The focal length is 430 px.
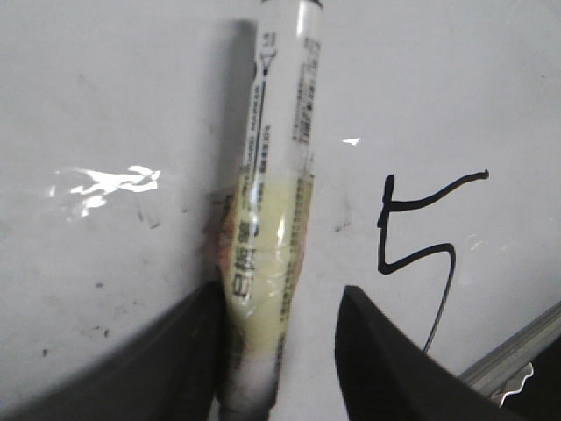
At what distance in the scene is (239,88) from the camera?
0.383 feet

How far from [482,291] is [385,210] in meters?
0.09

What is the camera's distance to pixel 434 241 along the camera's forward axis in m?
0.18

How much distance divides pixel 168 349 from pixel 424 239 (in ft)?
0.40

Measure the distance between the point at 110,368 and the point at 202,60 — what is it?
7.7 cm

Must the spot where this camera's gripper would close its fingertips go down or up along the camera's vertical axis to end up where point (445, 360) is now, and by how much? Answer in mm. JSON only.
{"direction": "down", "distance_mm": 42}

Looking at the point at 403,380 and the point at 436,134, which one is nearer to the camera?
the point at 403,380

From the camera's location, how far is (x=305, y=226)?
0.11m

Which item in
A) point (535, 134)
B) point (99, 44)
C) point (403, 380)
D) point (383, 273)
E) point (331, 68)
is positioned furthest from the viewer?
point (535, 134)

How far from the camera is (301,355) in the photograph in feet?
0.47

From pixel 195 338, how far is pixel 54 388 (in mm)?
36

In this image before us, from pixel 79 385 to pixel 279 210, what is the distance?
0.06m

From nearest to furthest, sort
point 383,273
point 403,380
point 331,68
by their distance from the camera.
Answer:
1. point 403,380
2. point 331,68
3. point 383,273

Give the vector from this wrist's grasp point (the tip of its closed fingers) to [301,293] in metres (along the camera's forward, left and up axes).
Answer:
(0.023, -0.007, 0.001)

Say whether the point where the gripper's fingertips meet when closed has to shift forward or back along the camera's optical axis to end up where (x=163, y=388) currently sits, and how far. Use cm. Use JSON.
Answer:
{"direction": "back", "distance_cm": 4.9}

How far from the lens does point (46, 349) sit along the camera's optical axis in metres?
0.09

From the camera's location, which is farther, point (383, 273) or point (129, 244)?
point (383, 273)

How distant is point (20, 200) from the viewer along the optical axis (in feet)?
0.28

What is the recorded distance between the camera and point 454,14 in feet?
0.55

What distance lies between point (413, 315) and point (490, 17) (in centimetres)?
12.8

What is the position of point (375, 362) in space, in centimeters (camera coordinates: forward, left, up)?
(8.3, -1.8, -3.2)

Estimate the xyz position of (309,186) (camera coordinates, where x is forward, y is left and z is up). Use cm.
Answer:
(10.8, -0.7, 0.2)

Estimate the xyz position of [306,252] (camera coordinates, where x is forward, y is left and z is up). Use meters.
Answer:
(0.138, -0.008, -0.019)

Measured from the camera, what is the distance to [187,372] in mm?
78

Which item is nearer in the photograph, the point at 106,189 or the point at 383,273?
the point at 106,189

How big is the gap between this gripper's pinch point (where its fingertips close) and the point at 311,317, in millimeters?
30

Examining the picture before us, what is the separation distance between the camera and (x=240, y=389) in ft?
0.33
